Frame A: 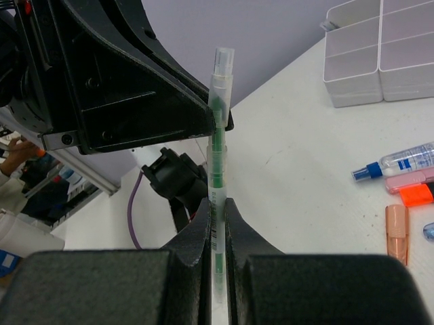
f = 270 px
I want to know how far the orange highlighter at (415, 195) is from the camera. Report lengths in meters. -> 0.352m
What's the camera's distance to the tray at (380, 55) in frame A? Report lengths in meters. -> 0.445m
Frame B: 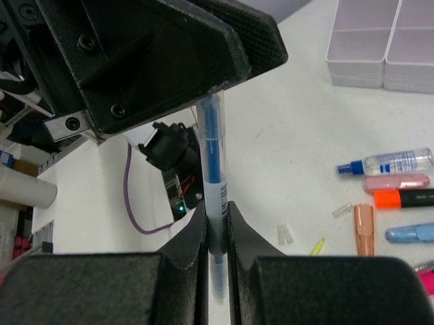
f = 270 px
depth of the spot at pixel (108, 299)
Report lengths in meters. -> 0.030m
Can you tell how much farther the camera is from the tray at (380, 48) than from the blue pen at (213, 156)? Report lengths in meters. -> 0.338m
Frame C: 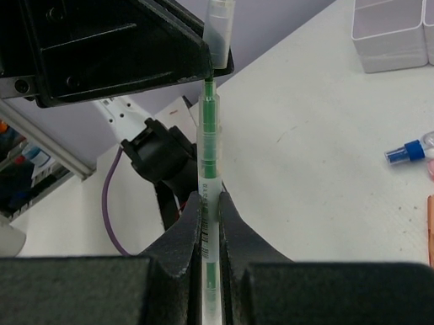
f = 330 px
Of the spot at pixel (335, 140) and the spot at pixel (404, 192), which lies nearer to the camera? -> the spot at pixel (404, 192)
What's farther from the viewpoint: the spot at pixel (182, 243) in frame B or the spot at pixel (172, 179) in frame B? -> the spot at pixel (172, 179) in frame B
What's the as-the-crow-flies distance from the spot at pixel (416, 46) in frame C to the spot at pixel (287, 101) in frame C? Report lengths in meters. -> 0.213m
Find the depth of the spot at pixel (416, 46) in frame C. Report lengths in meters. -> 0.455m
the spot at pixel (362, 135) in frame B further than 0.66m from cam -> no
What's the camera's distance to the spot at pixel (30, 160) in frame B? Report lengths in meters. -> 2.148m
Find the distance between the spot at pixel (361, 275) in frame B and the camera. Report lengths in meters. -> 0.032m
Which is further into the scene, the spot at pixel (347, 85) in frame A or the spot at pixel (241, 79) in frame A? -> the spot at pixel (241, 79) in frame A
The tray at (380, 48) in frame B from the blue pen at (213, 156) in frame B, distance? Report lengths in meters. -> 0.472m
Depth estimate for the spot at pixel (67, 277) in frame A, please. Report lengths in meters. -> 0.032m
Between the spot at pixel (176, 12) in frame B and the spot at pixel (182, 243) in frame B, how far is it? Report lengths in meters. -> 0.068m
